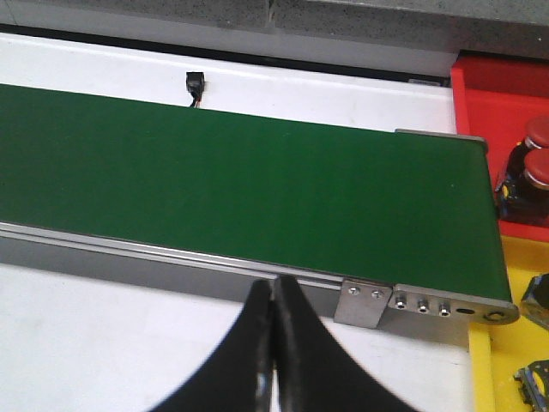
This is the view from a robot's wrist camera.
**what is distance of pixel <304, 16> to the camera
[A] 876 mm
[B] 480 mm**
B

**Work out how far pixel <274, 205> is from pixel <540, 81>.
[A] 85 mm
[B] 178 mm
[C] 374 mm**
C

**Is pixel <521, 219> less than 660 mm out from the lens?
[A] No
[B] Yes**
B

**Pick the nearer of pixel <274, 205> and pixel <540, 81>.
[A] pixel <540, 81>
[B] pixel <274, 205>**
B

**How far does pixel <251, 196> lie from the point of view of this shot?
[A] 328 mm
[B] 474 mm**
A

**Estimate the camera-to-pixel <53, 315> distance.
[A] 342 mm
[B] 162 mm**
A

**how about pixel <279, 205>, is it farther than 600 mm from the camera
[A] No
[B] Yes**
A

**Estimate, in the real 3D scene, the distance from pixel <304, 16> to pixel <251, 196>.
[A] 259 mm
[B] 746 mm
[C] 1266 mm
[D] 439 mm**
A

